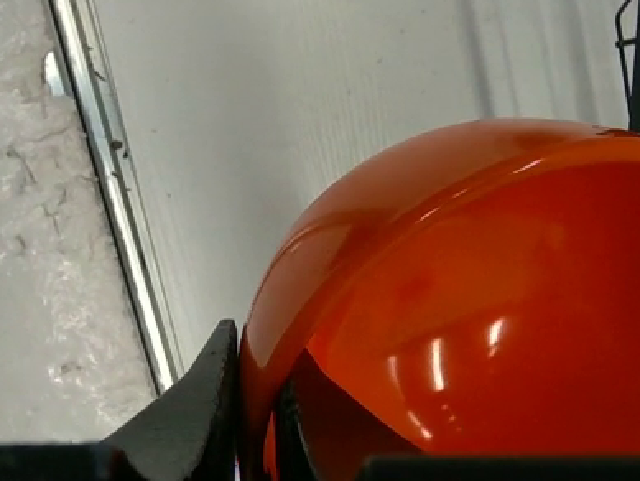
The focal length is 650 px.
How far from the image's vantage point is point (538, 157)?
10.0cm

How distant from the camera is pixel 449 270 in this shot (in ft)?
0.54

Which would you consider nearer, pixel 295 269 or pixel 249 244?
pixel 295 269

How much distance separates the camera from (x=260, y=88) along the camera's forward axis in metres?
0.35

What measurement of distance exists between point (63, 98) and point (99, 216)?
2.51 inches

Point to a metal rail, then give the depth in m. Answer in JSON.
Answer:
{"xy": [92, 111], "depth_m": 0.329}

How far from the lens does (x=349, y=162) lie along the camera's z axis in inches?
14.15

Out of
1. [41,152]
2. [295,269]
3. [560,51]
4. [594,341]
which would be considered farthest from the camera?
[560,51]

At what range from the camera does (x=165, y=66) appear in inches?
13.23

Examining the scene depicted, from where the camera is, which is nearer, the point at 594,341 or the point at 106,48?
the point at 594,341

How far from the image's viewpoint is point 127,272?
33.9 cm

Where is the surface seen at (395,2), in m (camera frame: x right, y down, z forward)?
(0.041, -0.129, 0.355)

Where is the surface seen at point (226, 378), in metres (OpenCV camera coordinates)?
(-0.015, 0.022, 0.104)

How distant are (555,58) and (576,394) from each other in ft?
0.86

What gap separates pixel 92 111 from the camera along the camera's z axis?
1.079 feet

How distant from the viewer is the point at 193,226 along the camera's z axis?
0.35 metres

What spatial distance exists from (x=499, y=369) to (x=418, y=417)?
0.02 meters

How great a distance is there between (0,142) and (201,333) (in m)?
0.14
